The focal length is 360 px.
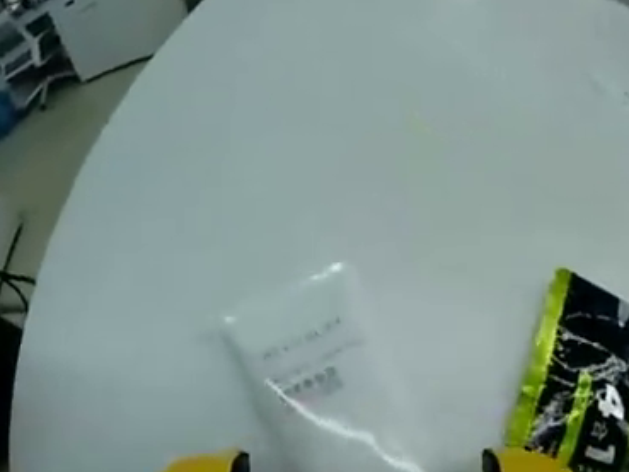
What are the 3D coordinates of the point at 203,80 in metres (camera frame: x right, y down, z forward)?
(-0.095, -0.133, 0.276)

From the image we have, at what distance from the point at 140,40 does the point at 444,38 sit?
89.67 inches

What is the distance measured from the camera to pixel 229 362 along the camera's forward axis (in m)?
0.142

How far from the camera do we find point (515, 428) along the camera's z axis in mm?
109

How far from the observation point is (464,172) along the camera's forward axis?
0.185 m

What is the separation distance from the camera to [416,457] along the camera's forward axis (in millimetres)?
111

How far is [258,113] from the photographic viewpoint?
0.768ft

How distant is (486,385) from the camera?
12.2 cm

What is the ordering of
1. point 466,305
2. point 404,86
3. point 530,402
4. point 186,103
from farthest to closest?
point 186,103 > point 404,86 > point 466,305 > point 530,402

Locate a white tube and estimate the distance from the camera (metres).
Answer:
(345, 452), 0.116 metres

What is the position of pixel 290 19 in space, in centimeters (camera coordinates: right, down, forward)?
(-3.1, -23.1, 33.2)

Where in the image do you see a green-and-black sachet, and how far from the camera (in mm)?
(611,391), 106 mm

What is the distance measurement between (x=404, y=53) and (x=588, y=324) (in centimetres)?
24.2

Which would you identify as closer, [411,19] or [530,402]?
[530,402]

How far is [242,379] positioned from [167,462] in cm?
5.1

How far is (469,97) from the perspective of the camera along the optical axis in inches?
8.86

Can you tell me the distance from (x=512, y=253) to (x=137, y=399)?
189 mm

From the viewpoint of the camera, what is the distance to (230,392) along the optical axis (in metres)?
0.135

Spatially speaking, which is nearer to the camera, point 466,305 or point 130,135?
point 466,305
